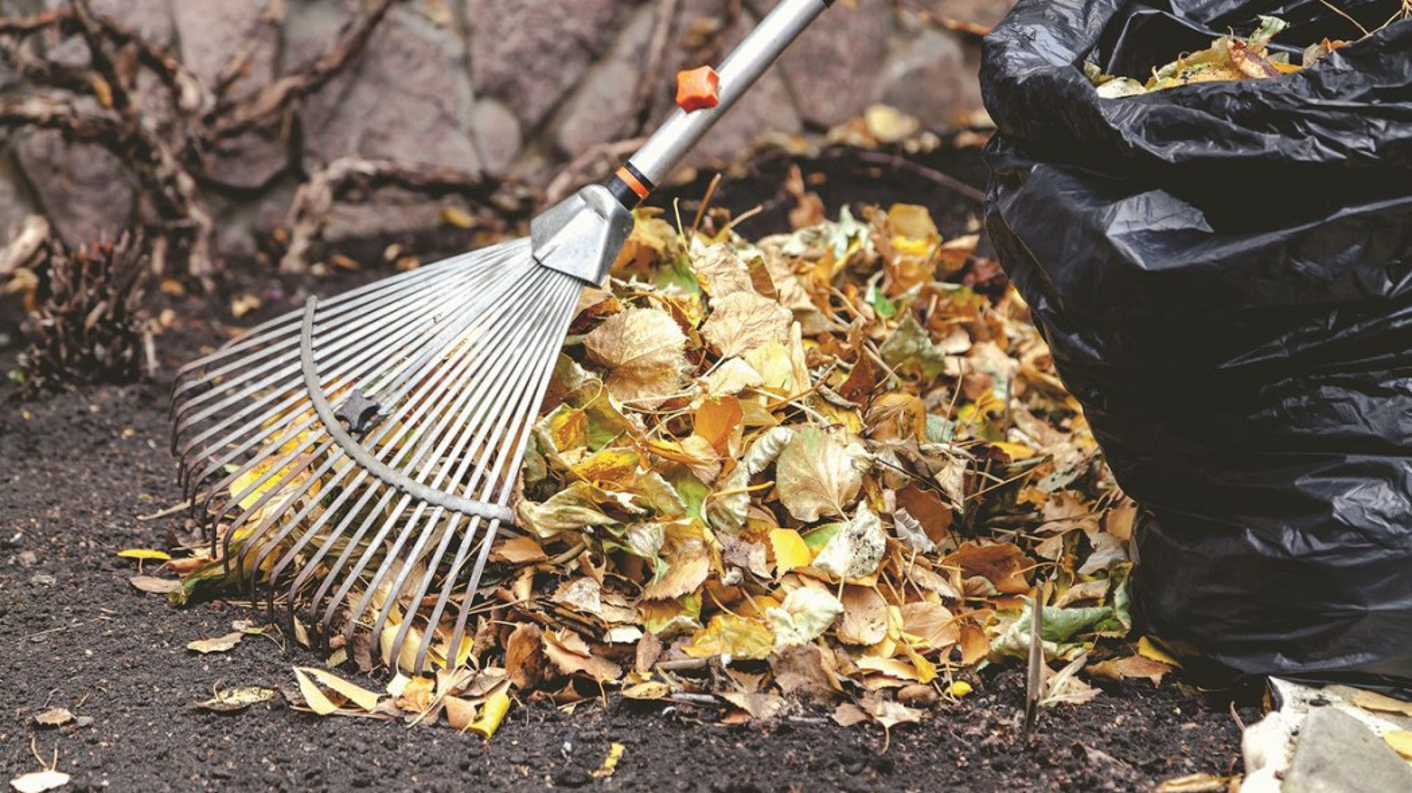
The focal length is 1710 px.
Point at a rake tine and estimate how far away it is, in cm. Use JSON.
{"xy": [503, 499], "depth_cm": 127.4}
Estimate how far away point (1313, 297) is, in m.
1.118
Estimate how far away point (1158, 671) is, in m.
1.248
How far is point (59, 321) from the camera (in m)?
1.711
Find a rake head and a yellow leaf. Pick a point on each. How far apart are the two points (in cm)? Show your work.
Rake head: at (385, 433), depth ~ 133.1 cm
Yellow leaf: at (640, 355), depth ~ 136.9 cm
Offset across the image ~ 20.8 cm
Depth offset = 136.9 - 133.1 = 3.8 cm
Total distance = sqrt(offset across the image**2 + depth offset**2) = sqrt(20.8**2 + 3.8**2) = 21.1 cm
